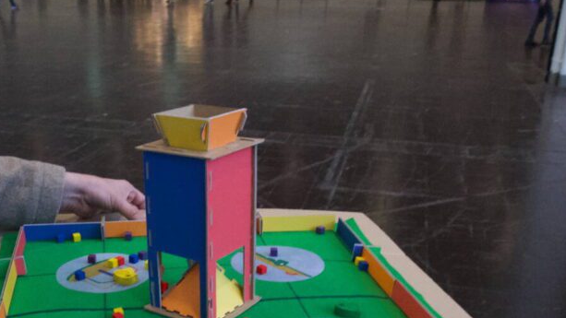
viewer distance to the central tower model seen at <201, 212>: 77 cm
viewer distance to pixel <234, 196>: 81 cm
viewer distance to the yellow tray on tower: 75 cm
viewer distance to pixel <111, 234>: 101 cm
